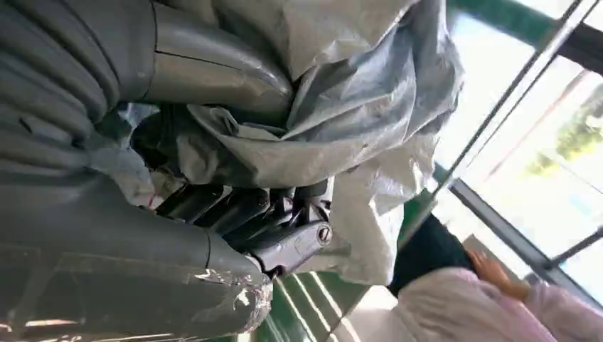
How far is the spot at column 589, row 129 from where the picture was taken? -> 203.4 centimeters
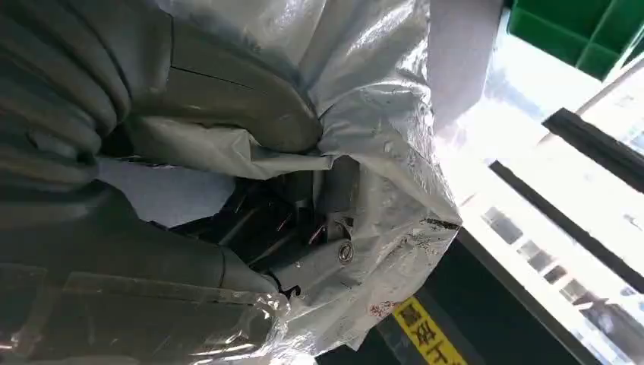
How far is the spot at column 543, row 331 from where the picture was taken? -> 19.4 centimeters
